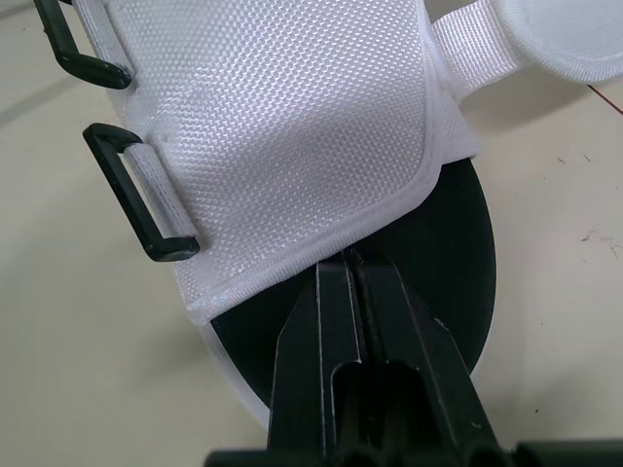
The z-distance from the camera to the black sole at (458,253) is 10.2 centimeters.
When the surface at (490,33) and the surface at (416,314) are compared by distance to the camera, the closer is the surface at (416,314).
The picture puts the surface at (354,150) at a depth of 9.4 centimeters.
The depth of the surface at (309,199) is 9.3 centimeters.
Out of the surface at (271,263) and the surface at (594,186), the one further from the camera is the surface at (594,186).
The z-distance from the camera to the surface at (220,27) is 9.1 centimeters.
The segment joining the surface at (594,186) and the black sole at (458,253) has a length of 6.9 centimeters.
